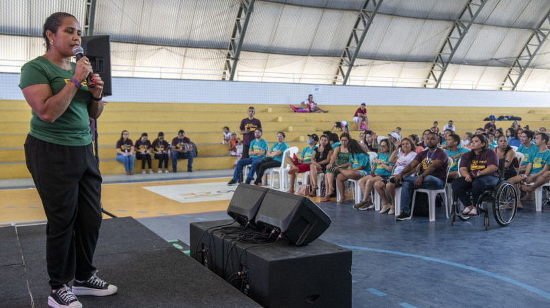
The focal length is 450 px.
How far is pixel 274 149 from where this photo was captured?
26.0 feet

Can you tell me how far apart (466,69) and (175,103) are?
1162cm

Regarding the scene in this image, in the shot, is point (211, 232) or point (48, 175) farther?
point (211, 232)

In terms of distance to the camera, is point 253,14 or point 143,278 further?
point 253,14

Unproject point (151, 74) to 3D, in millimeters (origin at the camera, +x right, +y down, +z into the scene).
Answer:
(-3776, -2428, 13750)

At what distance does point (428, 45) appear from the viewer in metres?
16.5

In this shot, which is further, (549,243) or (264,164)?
(264,164)

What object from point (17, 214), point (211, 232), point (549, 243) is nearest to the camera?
point (211, 232)

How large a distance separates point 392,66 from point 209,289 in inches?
618

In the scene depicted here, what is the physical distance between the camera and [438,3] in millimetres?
15445

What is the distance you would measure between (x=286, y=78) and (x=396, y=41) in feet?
13.8

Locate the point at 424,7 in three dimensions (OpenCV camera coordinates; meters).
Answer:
(5.12, -5.04, 15.38)

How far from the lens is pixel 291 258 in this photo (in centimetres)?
219

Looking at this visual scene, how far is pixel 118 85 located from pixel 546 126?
1410 cm

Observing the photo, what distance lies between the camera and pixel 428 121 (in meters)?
14.7

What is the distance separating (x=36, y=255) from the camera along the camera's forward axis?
9.55 feet

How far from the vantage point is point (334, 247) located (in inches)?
95.8

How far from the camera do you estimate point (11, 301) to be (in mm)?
2066

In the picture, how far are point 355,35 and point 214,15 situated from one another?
16.1 ft

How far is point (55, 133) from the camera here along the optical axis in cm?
194

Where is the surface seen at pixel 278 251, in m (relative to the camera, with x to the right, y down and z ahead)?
(0.02, 0.51, 2.34)

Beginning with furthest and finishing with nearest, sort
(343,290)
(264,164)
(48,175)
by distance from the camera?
(264,164) → (343,290) → (48,175)

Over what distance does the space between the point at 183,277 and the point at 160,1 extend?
39.0 ft
